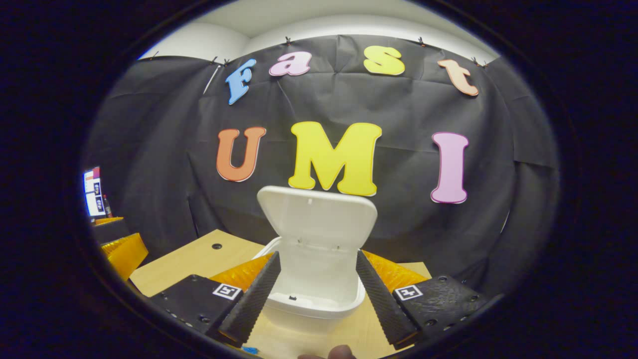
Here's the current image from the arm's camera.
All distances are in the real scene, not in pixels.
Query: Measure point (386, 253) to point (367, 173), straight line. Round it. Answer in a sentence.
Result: It's about 15 inches.
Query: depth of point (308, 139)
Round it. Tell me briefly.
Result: Maybe 24 inches.
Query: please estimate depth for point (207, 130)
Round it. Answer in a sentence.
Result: It's roughly 29 inches from the lens.
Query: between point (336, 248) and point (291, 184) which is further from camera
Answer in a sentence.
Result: That would be point (291, 184).
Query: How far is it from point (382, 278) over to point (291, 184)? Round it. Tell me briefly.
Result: approx 23 inches
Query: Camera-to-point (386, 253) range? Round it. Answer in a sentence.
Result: It's 23 inches away.
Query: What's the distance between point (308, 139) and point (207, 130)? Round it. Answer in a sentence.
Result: I get 27 inches.
